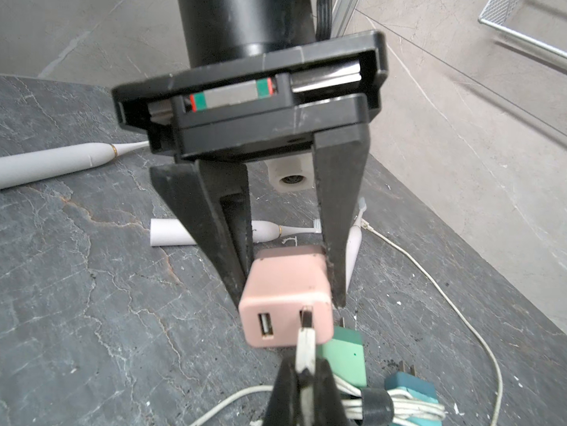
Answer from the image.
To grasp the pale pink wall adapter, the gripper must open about four centimetres.
